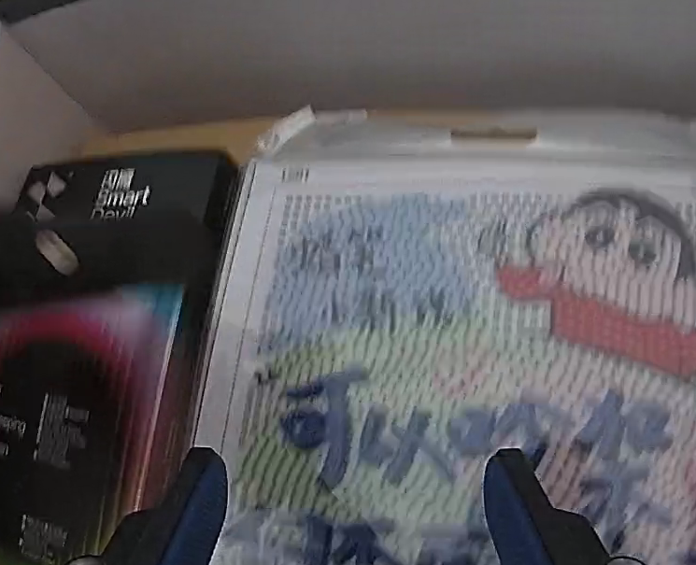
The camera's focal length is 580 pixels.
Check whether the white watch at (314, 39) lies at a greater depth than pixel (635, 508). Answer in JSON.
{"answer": null}
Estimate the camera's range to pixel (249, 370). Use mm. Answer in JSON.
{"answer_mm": 166}
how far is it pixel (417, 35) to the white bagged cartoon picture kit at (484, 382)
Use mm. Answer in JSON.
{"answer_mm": 116}
